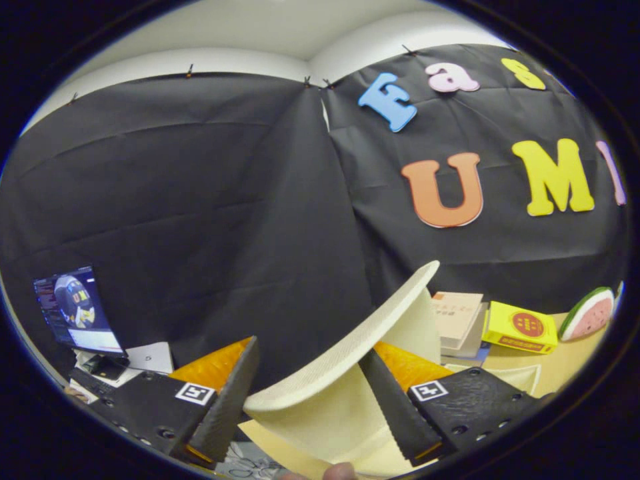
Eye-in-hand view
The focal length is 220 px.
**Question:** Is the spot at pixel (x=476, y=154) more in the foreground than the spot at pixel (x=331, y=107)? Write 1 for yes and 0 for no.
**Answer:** 1

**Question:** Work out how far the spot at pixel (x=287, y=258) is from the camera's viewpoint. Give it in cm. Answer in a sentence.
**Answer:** From the viewpoint of this photo, the spot at pixel (x=287, y=258) is 84.6 centimeters away.

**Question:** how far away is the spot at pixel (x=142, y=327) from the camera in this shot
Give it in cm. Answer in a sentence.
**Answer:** The camera is separated from the spot at pixel (x=142, y=327) by 56.3 centimeters.

